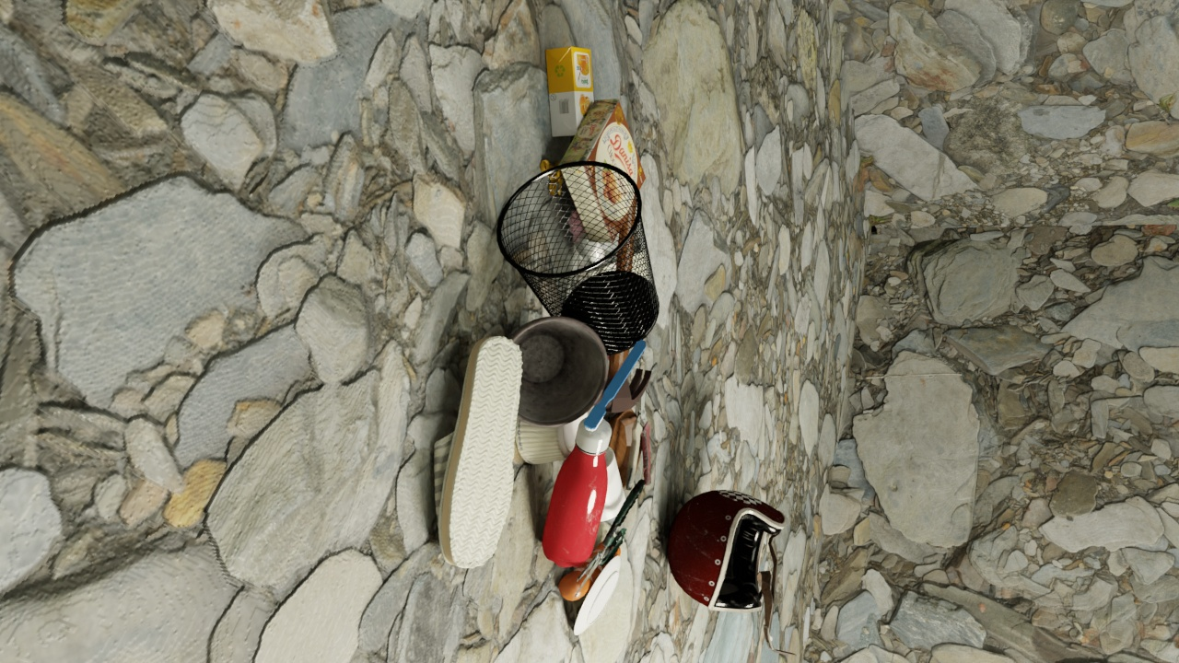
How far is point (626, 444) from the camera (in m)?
1.373
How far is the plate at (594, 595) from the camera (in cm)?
130.2
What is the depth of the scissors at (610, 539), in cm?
122.4
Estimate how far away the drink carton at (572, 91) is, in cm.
117.5
